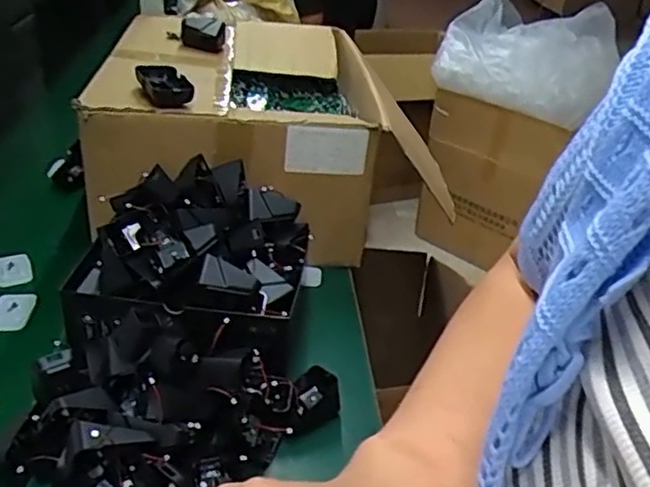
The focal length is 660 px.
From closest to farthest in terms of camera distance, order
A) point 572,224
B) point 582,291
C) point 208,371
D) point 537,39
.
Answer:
point 582,291, point 572,224, point 208,371, point 537,39

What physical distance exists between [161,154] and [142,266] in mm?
196

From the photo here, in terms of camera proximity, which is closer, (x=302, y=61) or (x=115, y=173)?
(x=115, y=173)

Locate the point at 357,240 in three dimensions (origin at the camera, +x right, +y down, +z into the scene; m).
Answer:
(0.043, -0.004, 0.888)

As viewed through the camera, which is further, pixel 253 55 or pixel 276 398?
pixel 253 55

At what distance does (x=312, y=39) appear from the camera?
1.147m

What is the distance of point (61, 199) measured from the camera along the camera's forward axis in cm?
105.8

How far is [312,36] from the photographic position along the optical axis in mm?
1156

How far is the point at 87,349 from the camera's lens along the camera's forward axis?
0.681 meters

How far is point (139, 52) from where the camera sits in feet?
3.223

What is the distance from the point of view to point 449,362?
0.981ft

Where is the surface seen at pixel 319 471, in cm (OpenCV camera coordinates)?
(-0.6, 22.2, 64.0)

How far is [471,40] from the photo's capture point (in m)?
2.139

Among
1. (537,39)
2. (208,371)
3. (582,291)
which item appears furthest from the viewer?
(537,39)

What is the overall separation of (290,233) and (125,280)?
205 millimetres

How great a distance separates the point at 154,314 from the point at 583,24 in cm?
187.3

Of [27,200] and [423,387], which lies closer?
[423,387]

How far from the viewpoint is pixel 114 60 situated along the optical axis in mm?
922

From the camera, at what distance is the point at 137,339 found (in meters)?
0.604

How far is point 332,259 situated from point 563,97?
1.447m

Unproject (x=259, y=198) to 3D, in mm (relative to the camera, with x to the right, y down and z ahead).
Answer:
(-74, -51, 741)

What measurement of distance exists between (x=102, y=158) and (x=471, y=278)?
1850mm
